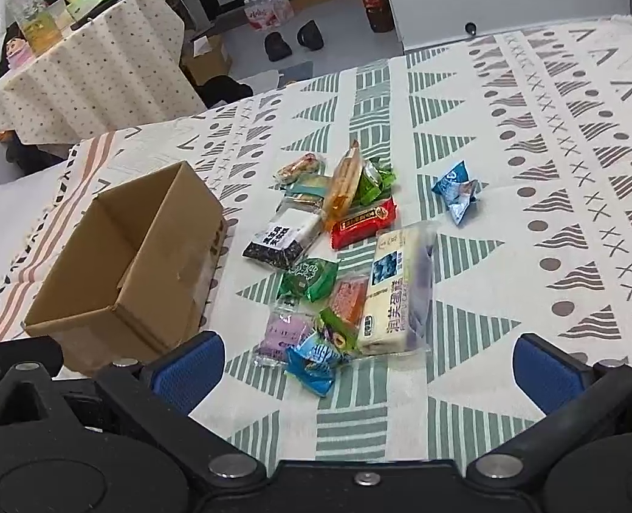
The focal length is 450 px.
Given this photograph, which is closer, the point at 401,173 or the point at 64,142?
the point at 401,173

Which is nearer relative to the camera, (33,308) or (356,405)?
(356,405)

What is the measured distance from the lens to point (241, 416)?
349 mm

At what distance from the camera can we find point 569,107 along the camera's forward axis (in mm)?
447

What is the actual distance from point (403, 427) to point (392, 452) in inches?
0.78

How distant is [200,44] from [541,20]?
5.477ft

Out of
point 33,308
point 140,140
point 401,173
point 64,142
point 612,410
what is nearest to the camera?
point 612,410

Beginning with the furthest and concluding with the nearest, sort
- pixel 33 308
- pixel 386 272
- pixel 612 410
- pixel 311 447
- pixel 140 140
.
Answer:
pixel 140 140
pixel 33 308
pixel 386 272
pixel 311 447
pixel 612 410

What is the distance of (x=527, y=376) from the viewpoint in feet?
0.366

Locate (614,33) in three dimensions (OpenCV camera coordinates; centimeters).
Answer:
(42.6, -32.2, 49.2)

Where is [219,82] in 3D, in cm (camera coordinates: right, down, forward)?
(-41.3, -71.1, 176.0)

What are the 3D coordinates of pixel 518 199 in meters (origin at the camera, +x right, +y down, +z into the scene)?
(0.190, -0.053, 0.395)

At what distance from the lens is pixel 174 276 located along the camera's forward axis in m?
0.401

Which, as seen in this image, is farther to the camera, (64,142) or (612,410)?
(64,142)

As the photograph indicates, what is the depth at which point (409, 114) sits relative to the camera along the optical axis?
0.558 m

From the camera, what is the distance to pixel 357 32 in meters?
2.002

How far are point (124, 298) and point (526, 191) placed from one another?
37.0cm

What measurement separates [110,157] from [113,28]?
0.332m

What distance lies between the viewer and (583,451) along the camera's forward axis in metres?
0.054

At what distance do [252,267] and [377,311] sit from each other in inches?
6.84

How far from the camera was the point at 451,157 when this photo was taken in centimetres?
47.0

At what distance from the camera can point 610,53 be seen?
1.538 feet

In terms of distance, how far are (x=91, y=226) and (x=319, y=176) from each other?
0.284 meters
